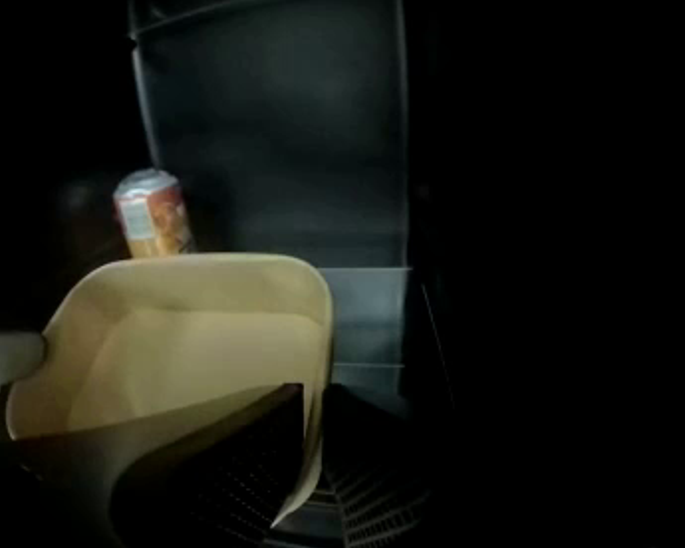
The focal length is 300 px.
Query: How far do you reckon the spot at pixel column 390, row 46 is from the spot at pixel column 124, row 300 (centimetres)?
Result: Roughly 29.1 centimetres in a straight line.
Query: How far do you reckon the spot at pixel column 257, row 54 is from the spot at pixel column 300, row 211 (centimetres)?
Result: Roughly 16.7 centimetres in a straight line.
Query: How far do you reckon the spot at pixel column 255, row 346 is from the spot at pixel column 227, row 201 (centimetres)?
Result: Roughly 22.0 centimetres in a straight line.
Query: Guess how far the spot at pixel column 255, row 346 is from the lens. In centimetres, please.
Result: I'd estimate 15.0 centimetres.
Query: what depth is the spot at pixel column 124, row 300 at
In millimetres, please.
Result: Its depth is about 153 millimetres.
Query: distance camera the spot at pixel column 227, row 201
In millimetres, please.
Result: Its depth is about 315 millimetres.
